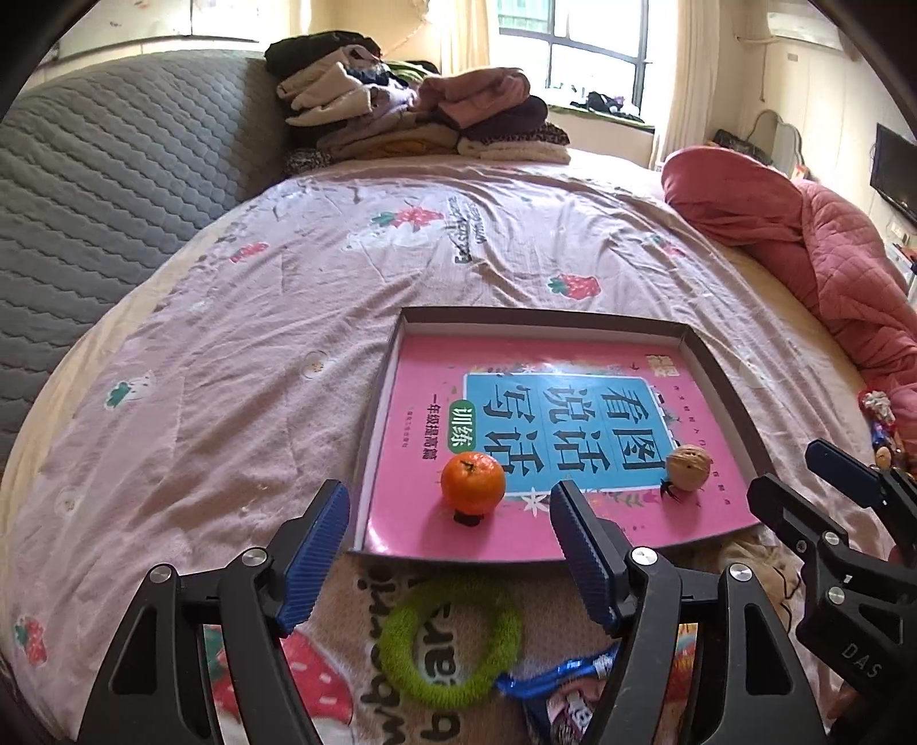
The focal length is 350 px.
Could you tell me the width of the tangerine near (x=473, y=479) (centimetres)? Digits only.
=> 3.7
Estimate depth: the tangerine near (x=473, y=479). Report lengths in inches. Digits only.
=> 7.7
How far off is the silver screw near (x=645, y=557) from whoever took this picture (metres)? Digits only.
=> 0.071
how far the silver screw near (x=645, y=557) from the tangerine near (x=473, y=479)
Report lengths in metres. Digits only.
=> 0.129
